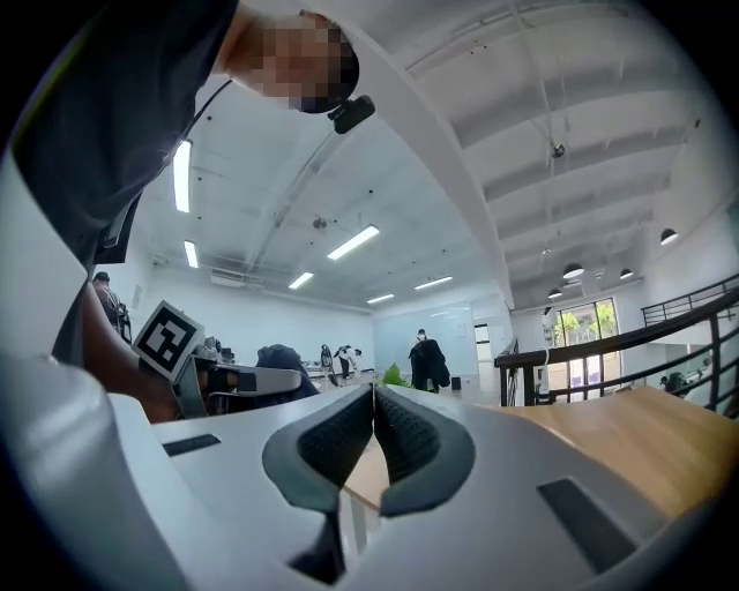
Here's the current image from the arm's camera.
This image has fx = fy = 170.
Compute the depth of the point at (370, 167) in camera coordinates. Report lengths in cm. The depth is 229.0 cm.
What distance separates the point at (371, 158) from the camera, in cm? About 213.5 cm from the camera.
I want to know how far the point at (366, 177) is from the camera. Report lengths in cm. About 244.9 cm from the camera.
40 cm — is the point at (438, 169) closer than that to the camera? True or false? False
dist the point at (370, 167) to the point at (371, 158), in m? Roughly 0.162 m in a straight line.
